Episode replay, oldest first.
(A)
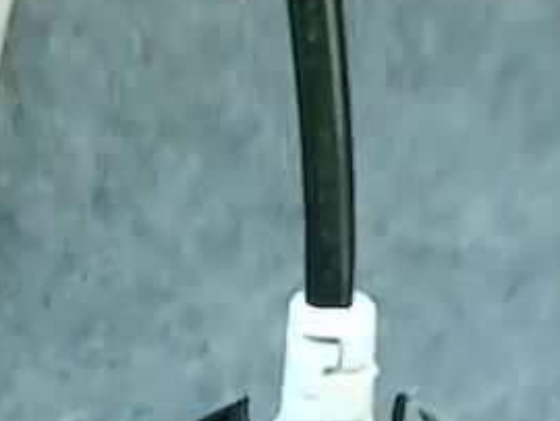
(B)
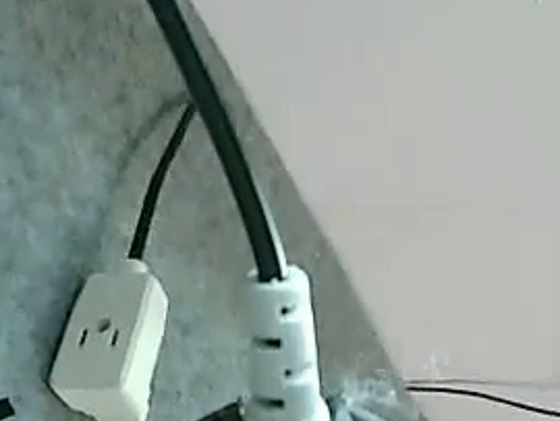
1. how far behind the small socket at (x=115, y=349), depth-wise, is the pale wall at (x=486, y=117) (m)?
0.164 m
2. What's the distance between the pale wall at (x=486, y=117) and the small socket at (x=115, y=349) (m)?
0.247 m
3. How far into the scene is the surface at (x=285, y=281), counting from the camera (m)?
0.118 m
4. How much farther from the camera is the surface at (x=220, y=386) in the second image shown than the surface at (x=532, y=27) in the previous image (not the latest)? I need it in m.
0.231 m
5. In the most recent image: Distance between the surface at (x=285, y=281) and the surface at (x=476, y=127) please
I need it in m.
0.382 m
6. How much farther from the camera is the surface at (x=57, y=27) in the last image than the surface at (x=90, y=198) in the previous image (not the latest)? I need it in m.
0.113 m
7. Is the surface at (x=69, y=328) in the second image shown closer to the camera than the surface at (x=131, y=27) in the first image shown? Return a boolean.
false
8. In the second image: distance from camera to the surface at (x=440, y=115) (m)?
0.480 m
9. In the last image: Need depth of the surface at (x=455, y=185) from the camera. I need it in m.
0.514 m
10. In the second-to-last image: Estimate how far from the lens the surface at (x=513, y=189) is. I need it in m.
0.218 m
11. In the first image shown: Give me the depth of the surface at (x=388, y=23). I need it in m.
0.223 m
